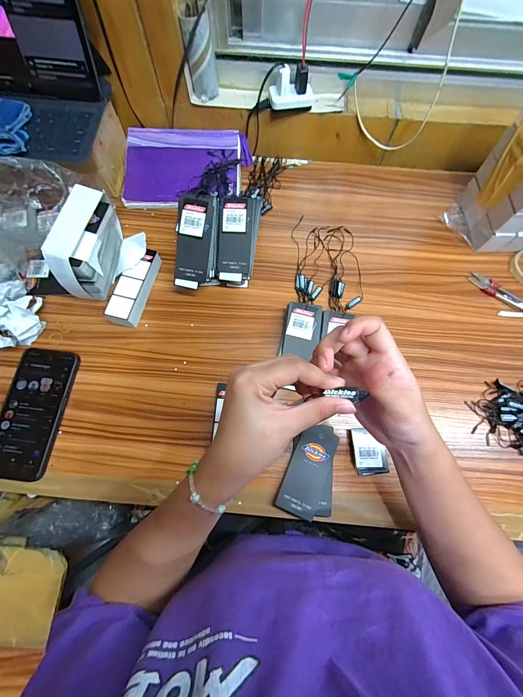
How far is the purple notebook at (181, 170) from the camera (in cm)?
53.0
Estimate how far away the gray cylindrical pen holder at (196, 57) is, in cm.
45.8
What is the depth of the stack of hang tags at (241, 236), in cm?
44.9
